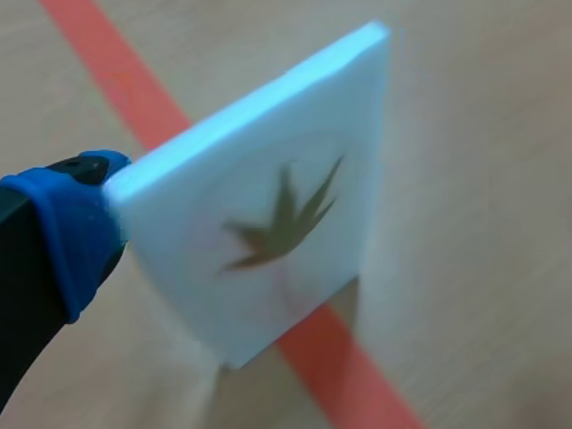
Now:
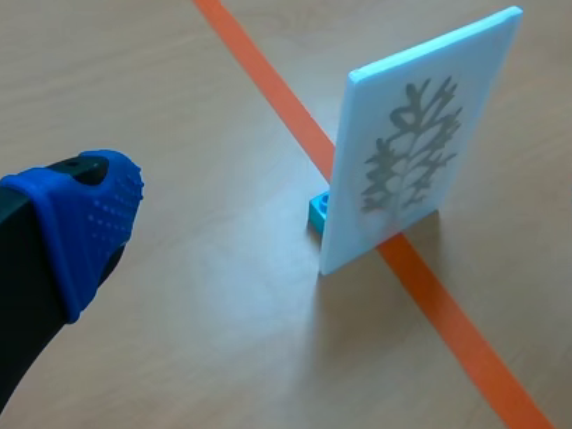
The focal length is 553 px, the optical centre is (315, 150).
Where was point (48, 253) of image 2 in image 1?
on the gripper
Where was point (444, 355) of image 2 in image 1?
out of view
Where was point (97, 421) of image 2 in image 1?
out of view
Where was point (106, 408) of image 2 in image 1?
out of view
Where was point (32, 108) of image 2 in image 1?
out of view
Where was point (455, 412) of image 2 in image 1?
out of view
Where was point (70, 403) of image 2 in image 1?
out of view
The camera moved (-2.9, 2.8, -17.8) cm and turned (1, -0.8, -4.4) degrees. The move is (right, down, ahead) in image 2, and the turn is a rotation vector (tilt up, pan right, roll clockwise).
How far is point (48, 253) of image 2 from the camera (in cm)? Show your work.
Same point in image 1: it moves with the camera, so can't triangulate
Depth by eye ≈ 8.8 cm
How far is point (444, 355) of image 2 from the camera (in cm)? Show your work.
Same point in image 1: out of view, so can't triangulate
Depth by eye ≈ 28.1 cm
